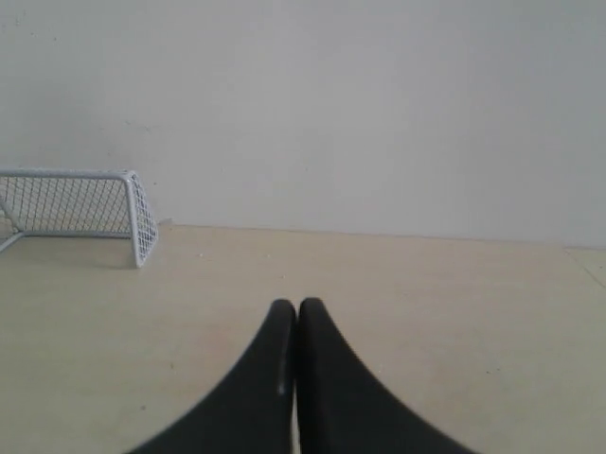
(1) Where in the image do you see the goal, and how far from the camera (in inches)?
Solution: (81, 209), 26.2 inches
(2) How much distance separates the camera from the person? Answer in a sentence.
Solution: I'd need a view that shows the person, and this one doesn't.
